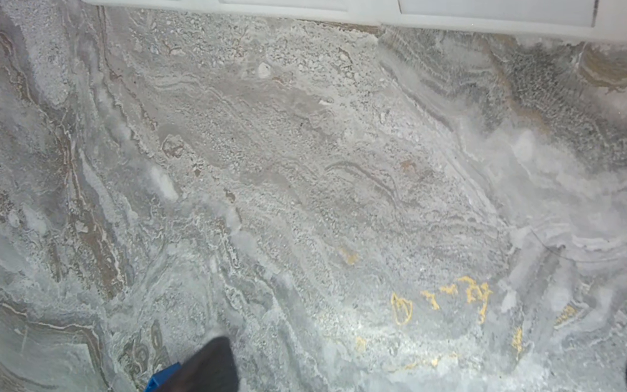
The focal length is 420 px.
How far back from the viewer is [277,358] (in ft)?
0.979

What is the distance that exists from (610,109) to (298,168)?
0.605 feet

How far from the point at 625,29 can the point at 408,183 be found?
133 mm

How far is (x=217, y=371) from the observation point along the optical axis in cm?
10.3

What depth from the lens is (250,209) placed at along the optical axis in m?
0.304

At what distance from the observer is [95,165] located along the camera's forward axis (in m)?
0.395

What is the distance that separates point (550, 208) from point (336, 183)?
0.126 metres

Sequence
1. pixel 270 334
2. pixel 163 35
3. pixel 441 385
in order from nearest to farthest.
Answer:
1. pixel 441 385
2. pixel 270 334
3. pixel 163 35

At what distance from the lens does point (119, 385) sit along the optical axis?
38.6cm

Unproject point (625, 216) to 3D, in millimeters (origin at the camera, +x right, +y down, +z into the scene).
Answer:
(144, 12, 172)

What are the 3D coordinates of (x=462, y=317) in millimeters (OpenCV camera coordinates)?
(80, 60, 224)

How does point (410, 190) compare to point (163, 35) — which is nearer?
point (410, 190)

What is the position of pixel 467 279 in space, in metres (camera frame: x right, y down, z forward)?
(0.082, 0.042, 0.221)

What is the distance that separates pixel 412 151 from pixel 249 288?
0.141 metres

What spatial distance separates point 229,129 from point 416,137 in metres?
0.139

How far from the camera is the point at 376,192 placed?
24.9cm

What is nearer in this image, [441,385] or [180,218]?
[441,385]

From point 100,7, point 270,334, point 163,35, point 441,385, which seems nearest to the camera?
point 441,385

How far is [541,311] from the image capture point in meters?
0.200

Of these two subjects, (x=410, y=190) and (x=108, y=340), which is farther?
(x=108, y=340)

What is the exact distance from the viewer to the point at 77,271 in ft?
1.347

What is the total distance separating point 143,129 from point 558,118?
0.300 metres

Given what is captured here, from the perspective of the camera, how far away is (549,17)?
0.503ft
